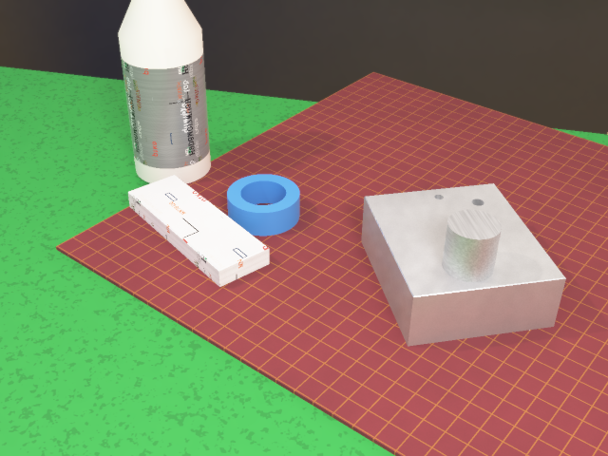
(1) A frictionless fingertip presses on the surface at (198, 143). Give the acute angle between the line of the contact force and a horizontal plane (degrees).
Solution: 0
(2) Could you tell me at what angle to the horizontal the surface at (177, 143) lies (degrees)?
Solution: 90
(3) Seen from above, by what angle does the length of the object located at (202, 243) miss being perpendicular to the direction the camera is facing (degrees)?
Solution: 51
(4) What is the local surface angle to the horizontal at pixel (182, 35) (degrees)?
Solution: 63
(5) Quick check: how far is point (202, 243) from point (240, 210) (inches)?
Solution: 1.6
